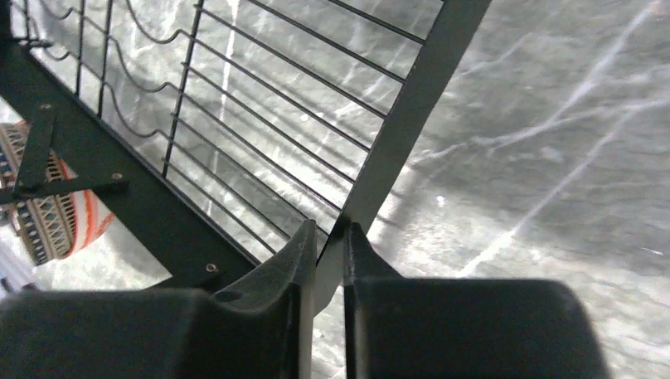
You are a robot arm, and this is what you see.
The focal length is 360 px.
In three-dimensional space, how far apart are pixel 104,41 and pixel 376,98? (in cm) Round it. 26 cm
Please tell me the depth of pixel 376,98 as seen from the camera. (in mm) 188 mm
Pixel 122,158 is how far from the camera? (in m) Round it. 0.26 m
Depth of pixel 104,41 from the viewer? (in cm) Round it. 31 cm
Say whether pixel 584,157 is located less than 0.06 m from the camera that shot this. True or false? False
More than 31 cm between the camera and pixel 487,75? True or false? False
